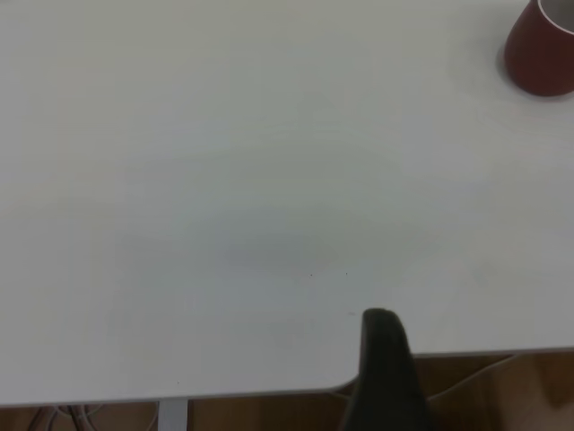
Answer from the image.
Q: Camera distance of point [487, 336] (centimetres)? Format: JSON
A: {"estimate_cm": 46.2}
Q: Say the depth of point [22, 89]. [centimetres] Format: JSON
A: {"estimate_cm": 56.3}
Q: which is deeper point [518, 353] or point [273, 103]
Format: JSON
A: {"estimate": "point [273, 103]"}
Q: Tell me the distance from the viewpoint to point [473, 231]. [centimetres] Format: JSON
A: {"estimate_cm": 50.2}
Q: For this image, determine the depth of point [21, 215]. [centimetres] Format: JSON
A: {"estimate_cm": 50.4}
